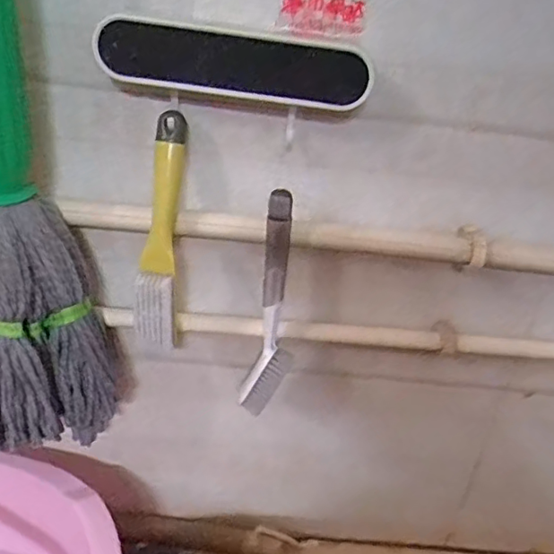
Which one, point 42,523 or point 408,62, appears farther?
point 42,523

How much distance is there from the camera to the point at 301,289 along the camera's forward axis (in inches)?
24.41

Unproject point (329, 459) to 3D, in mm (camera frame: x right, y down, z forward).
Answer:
(71, 245, 758)

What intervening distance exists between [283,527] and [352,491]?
108 millimetres

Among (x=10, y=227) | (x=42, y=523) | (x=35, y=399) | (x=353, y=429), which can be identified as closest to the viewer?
(x=10, y=227)

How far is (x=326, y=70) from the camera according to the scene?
475mm

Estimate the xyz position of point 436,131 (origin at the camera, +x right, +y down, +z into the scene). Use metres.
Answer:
(0.149, -0.136, 0.526)

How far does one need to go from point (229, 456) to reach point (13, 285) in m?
0.396

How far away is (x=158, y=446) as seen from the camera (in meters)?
0.736

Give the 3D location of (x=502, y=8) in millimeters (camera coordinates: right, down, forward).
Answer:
(196, -233, 490)

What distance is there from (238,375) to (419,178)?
0.998 ft

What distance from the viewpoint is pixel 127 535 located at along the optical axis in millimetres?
785

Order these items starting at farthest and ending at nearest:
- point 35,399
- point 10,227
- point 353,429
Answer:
1. point 353,429
2. point 35,399
3. point 10,227

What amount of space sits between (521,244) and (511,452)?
0.331 meters

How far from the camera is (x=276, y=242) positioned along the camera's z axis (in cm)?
53.3

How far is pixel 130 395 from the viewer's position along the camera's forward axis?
2.258 ft

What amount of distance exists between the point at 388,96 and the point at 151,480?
57.2cm

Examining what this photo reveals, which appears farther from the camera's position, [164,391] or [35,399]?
[164,391]

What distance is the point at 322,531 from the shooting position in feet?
2.648

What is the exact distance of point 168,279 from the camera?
0.512 metres

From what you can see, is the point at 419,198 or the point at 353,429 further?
the point at 353,429

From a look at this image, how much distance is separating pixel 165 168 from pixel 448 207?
0.280 metres

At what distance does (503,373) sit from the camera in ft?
2.170
